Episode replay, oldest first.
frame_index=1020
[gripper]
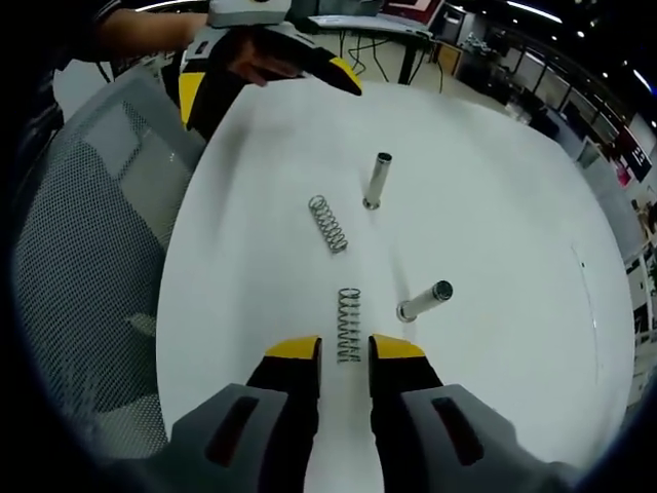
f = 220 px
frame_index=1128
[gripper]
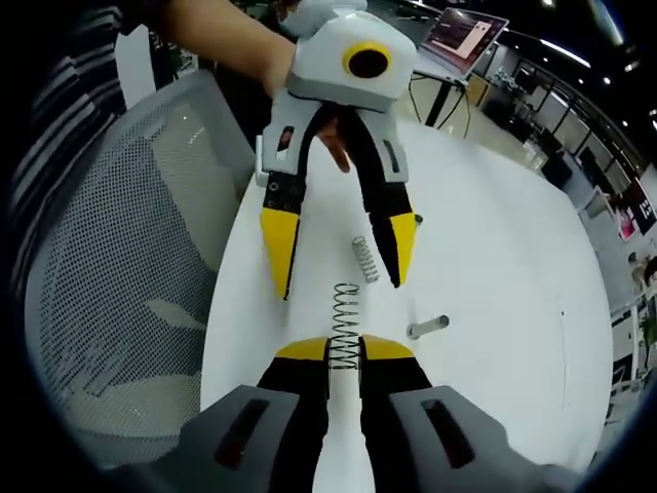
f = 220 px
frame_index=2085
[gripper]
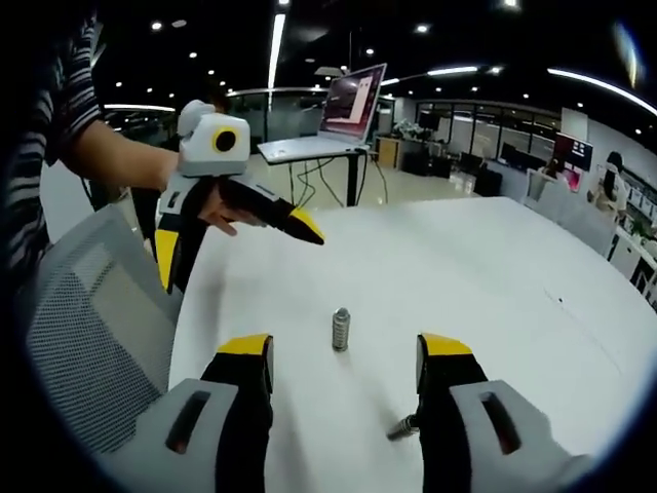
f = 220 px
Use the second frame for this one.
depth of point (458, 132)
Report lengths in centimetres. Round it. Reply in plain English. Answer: Around 238cm.
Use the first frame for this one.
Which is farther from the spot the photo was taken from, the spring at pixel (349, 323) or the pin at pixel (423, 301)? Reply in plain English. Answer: The spring lies farther out.
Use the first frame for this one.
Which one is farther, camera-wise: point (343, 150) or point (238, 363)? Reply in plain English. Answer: Point (343, 150) is the more distant one.
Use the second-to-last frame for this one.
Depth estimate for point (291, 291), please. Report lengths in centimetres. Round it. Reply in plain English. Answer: 21cm or so.
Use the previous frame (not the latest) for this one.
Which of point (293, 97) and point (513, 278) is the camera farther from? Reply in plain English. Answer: Point (513, 278) is farther.
